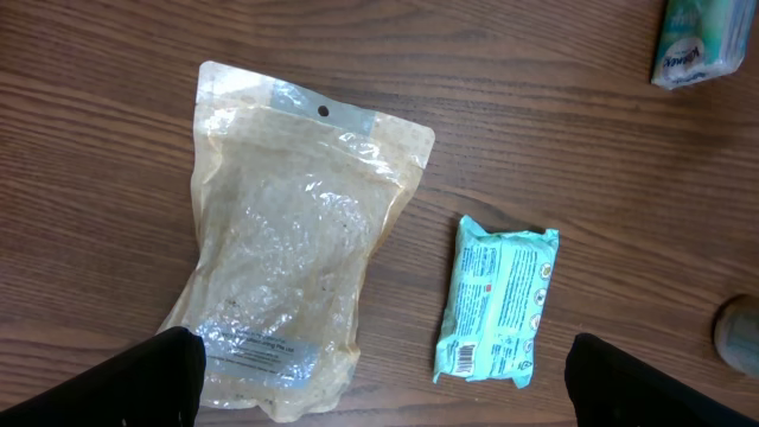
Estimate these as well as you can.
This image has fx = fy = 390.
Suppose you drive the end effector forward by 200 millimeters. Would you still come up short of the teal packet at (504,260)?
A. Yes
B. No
B
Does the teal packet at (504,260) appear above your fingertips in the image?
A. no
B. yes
B
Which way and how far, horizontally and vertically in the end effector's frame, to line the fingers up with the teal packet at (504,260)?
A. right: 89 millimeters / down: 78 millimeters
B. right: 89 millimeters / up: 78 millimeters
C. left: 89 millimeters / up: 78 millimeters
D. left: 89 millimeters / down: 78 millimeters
A
